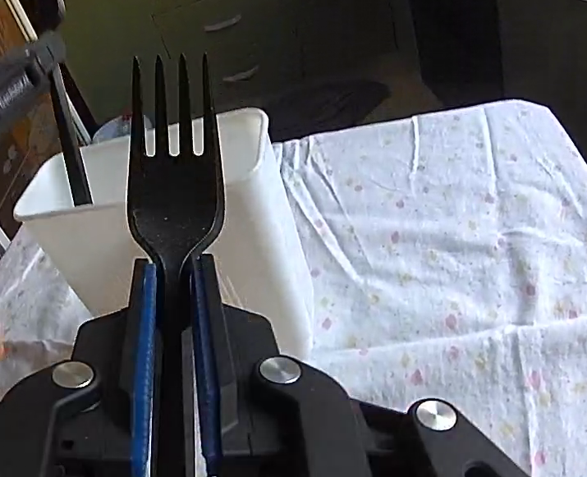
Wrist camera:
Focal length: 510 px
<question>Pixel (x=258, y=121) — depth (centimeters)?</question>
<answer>26.1 centimeters</answer>
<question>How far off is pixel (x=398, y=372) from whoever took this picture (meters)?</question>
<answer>0.309 meters</answer>
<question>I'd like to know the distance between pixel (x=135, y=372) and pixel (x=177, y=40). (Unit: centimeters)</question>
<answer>189.4 centimeters</answer>
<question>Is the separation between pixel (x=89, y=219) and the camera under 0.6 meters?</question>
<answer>Yes</answer>
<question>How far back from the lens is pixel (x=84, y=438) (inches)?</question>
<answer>2.7 inches</answer>
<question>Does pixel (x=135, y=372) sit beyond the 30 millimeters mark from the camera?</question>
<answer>Yes</answer>
